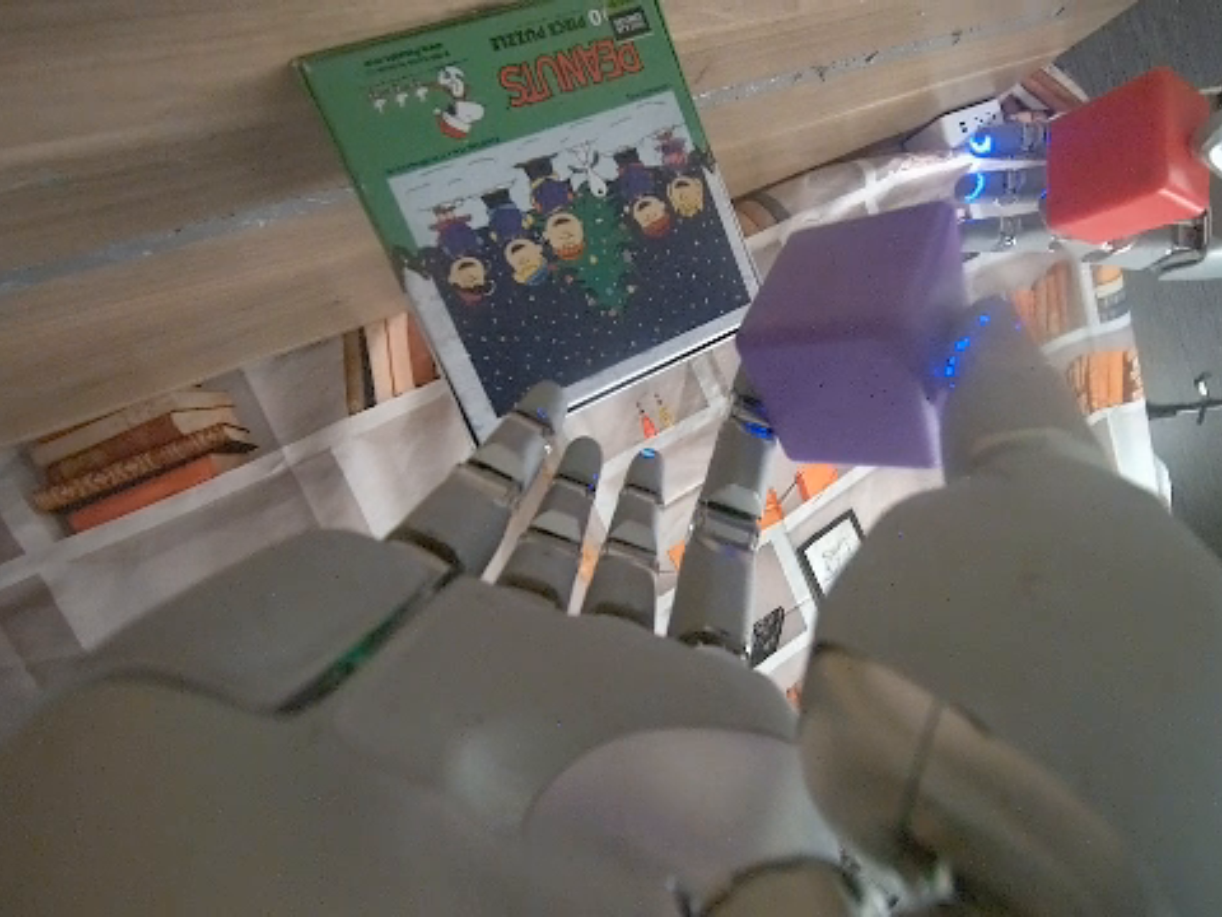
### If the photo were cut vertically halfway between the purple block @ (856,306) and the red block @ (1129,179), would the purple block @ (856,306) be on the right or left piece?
Left.

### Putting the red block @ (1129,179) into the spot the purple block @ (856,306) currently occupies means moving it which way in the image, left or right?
Left.

